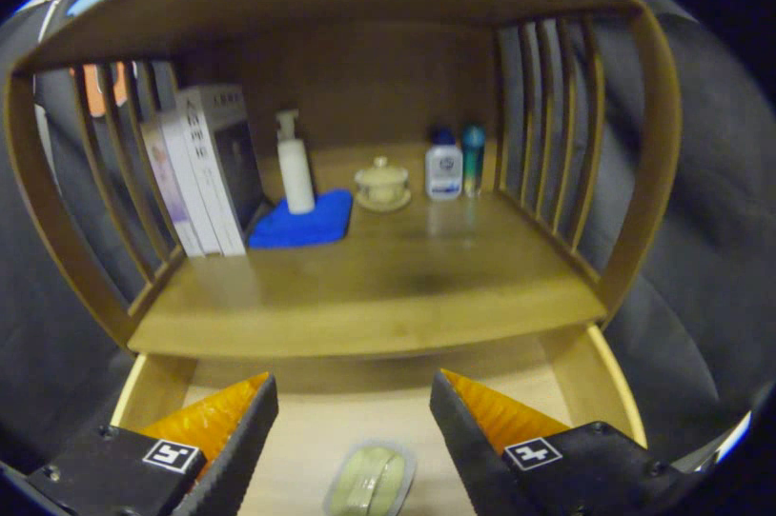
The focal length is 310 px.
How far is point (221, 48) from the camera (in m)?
0.34
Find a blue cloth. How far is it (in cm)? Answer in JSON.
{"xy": [302, 221], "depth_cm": 43.0}
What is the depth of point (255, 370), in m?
0.36
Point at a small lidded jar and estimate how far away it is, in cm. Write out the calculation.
Position in the image: (382, 182)
Edge pixels: (356, 187), (408, 182)
Size in pixels = sqrt((408 - 356)^2 + (187 - 182)^2) = 52 px
True size ≈ 7.8 cm
Depth = focal length * true size / size in pixels = 310 * 7.8 / 52 = 46.5 cm
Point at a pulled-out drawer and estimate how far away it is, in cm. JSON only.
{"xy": [602, 367], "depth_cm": 20.4}
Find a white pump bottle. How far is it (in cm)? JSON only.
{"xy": [296, 163], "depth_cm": 44.1}
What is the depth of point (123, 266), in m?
0.91
